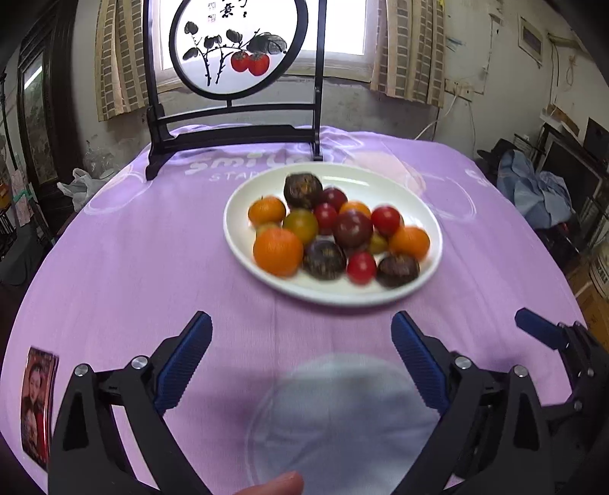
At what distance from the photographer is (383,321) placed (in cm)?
19.9

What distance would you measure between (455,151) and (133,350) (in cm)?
77.6

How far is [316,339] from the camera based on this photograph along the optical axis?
7.35 inches

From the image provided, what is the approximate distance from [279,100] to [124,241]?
0.931 metres

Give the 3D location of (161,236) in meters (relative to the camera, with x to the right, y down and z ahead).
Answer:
(-0.181, -0.018, 0.267)

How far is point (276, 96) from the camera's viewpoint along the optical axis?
881 millimetres

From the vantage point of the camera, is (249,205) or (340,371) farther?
(249,205)

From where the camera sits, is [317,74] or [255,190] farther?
[317,74]

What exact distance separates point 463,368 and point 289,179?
24.0 centimetres

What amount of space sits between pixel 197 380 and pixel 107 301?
146 mm

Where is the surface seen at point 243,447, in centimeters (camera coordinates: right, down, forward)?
(-4.2, 14.2, 12.0)

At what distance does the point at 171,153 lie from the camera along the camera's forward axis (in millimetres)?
452

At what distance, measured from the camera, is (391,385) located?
15.6 cm

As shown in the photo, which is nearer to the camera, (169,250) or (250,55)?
(169,250)

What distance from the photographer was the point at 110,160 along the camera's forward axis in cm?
96.0

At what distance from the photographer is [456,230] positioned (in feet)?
0.949

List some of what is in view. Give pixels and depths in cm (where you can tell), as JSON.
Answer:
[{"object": "oval white ceramic plate", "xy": [244, 213], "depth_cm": 27.7}, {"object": "round painted panel", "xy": [238, 47]}, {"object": "small portrait card", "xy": [38, 404]}]

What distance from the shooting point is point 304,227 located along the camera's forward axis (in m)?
0.233
